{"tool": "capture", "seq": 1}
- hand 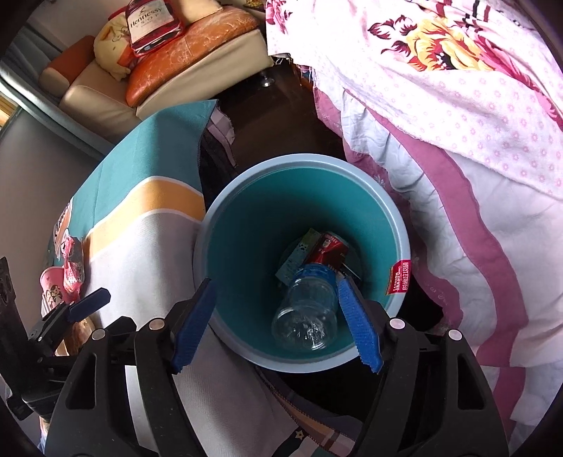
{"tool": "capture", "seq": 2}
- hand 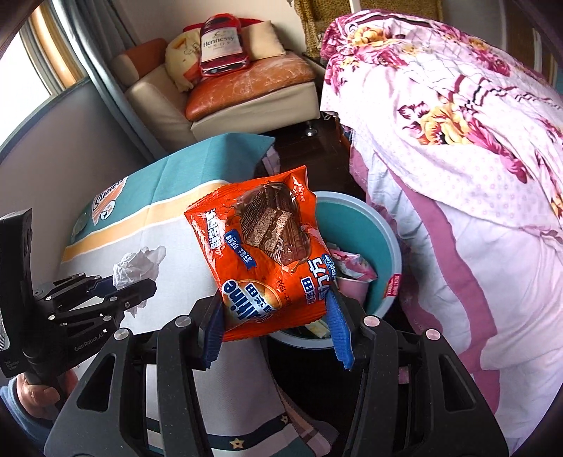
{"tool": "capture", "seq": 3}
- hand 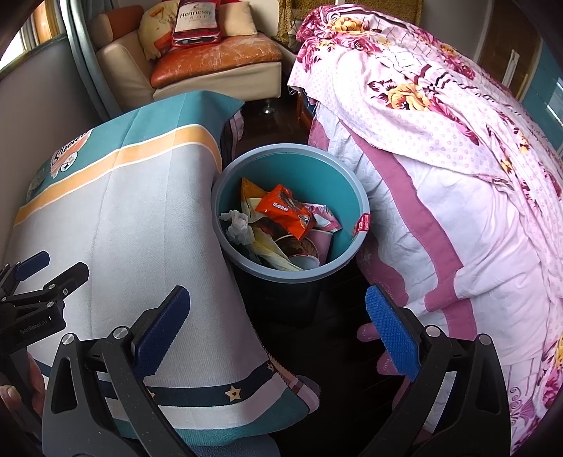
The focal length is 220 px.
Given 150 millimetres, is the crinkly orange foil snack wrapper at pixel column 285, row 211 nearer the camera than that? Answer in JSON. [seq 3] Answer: {"estimate": false}
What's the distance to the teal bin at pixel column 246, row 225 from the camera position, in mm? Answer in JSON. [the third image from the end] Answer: {"estimate_mm": 303}
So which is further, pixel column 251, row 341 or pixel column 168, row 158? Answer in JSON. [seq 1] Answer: {"estimate": "pixel column 168, row 158"}
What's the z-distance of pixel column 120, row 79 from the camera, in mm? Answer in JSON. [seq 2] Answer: {"estimate_mm": 647}
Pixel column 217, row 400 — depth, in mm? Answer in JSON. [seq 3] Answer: {"estimate_mm": 141}
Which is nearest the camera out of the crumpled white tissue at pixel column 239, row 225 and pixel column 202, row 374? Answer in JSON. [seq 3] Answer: {"estimate": "pixel column 202, row 374"}
